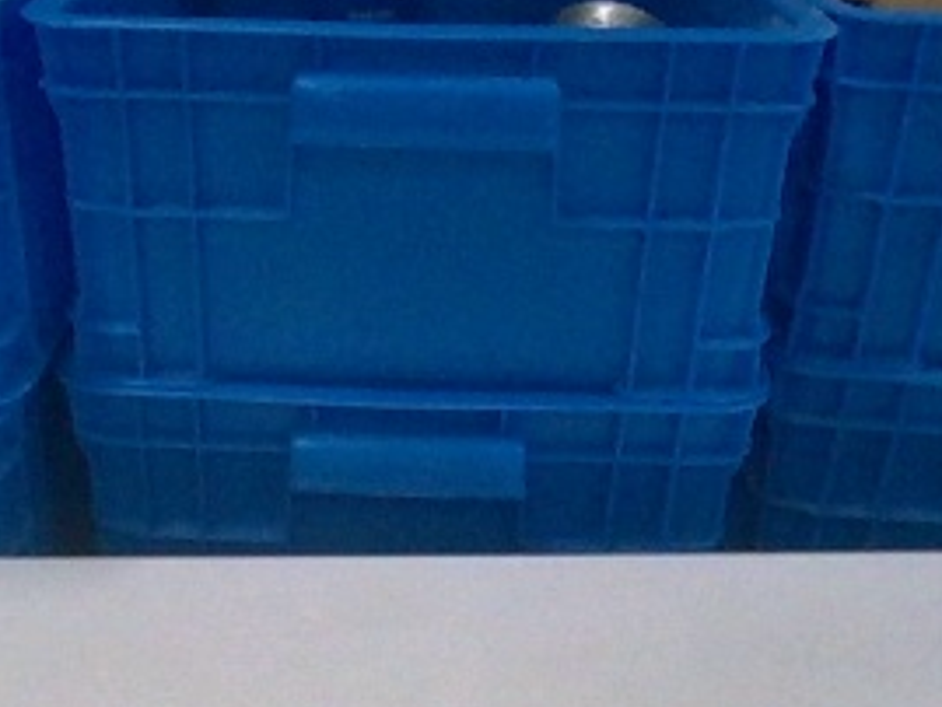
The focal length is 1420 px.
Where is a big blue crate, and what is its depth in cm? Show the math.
Pixel: (460, 197)
Edges: (64, 138), (789, 138)
Apparent size = 789 - 64 = 725 px
Physical size ≈ 29.0 cm
Depth = focal length * physical size / apparent size = 1420 * 29.0 / 725 = 56.8 cm
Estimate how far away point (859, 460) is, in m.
0.672
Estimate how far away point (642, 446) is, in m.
0.630
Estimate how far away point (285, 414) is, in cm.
62.3
